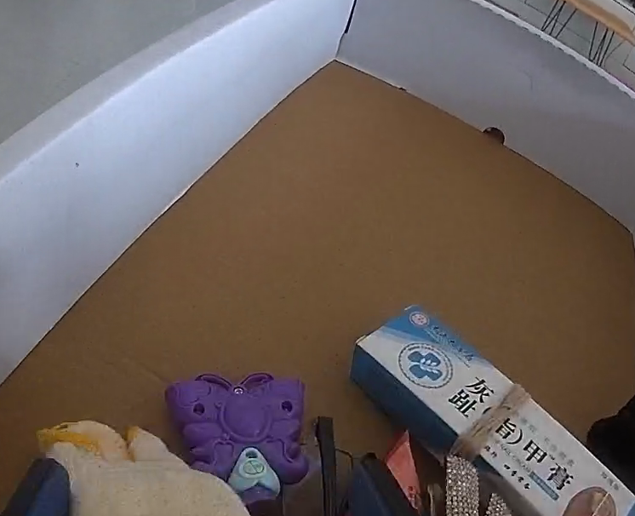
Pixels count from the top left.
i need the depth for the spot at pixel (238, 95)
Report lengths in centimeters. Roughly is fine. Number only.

27

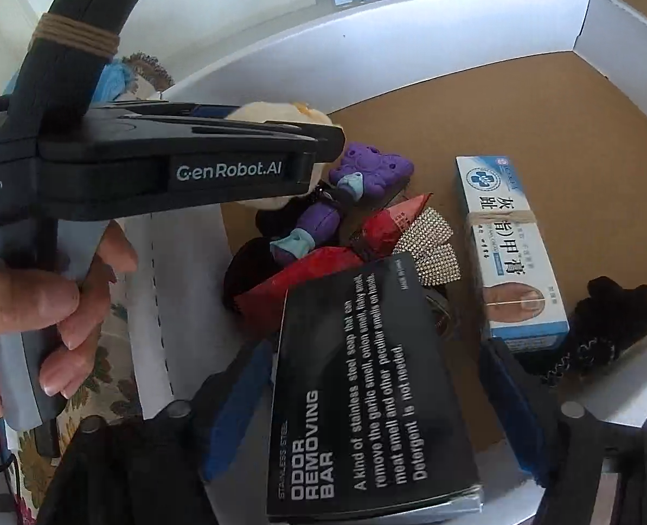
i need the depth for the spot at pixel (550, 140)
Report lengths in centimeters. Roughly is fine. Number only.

21

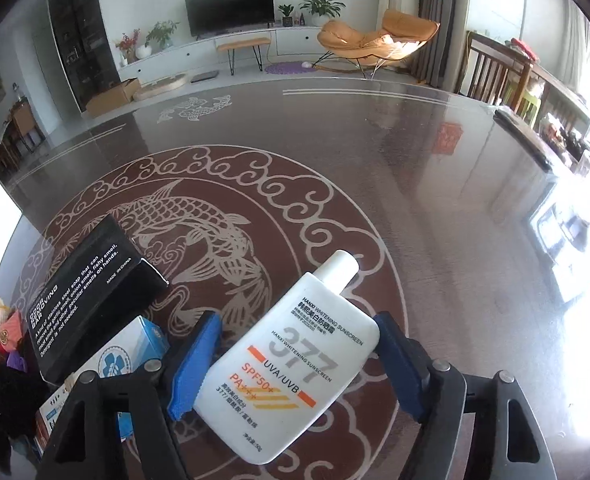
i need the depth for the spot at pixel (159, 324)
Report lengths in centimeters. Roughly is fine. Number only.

13

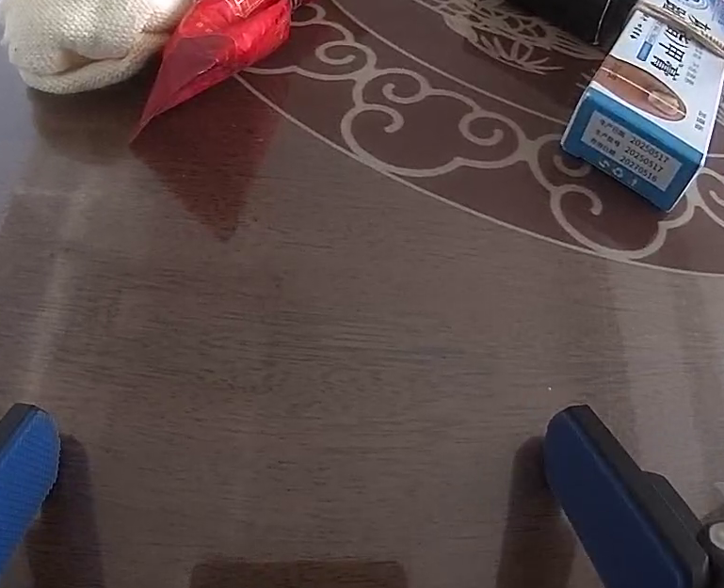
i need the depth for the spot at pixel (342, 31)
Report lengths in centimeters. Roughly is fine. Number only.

19

